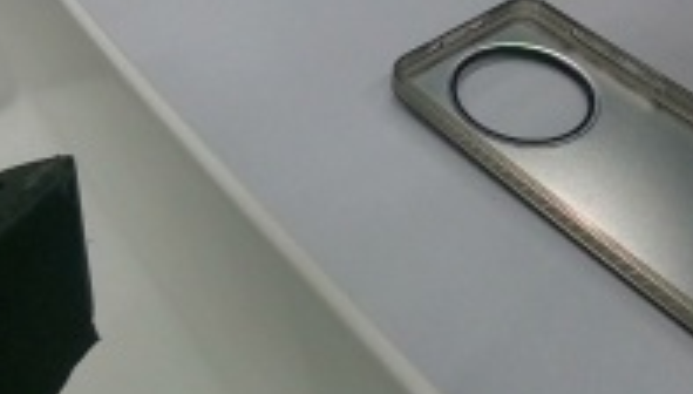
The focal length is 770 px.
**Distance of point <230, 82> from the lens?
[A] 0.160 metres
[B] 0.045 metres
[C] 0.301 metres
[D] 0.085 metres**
[C] 0.301 metres

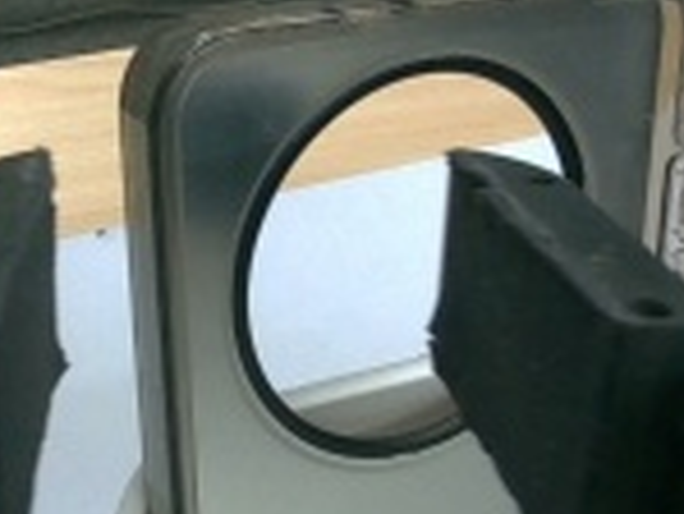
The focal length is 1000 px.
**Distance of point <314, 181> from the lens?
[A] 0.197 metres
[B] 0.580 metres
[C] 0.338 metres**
[C] 0.338 metres

